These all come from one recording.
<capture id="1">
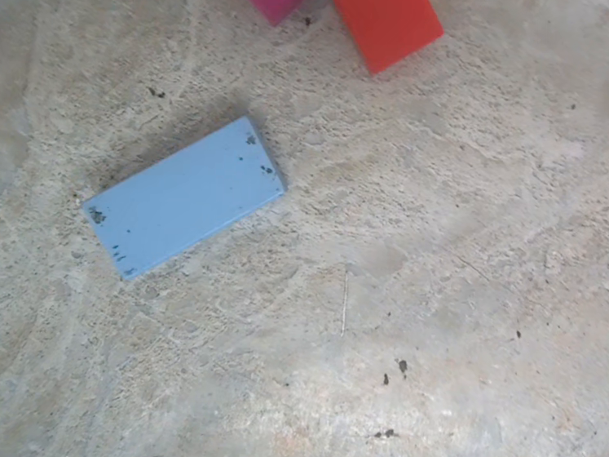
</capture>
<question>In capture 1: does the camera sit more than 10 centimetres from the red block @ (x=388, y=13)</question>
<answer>Yes</answer>
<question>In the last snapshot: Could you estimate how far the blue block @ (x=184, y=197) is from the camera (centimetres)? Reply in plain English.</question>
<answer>The blue block @ (x=184, y=197) sits 19.9 centimetres from the camera.</answer>
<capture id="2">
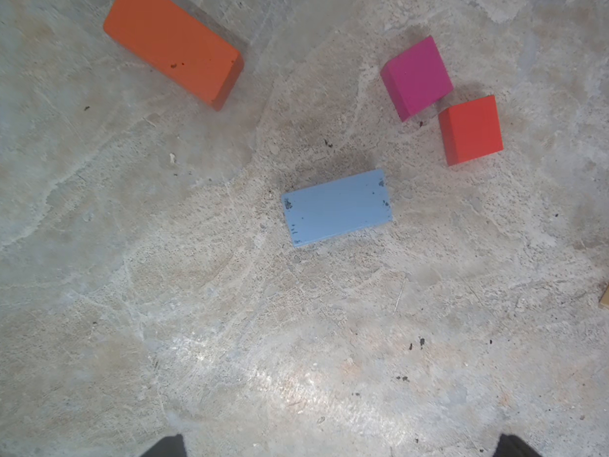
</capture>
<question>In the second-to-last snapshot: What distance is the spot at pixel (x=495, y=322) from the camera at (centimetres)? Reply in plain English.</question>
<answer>From the lens, the spot at pixel (x=495, y=322) is about 22.0 centimetres away.</answer>
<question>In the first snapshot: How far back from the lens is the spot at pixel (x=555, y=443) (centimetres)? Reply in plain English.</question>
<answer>The camera depth at the spot at pixel (x=555, y=443) is 22.8 centimetres.</answer>
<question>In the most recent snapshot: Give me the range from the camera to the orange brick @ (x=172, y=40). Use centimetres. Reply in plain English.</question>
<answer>The camera is separated from the orange brick @ (x=172, y=40) by 18.5 centimetres.</answer>
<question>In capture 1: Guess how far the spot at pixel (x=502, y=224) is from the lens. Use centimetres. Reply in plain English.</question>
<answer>The camera depth at the spot at pixel (x=502, y=224) is 21.2 centimetres.</answer>
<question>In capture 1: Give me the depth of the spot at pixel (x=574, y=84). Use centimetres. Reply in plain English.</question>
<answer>The spot at pixel (x=574, y=84) lies at roughly 20.1 centimetres from the camera.</answer>
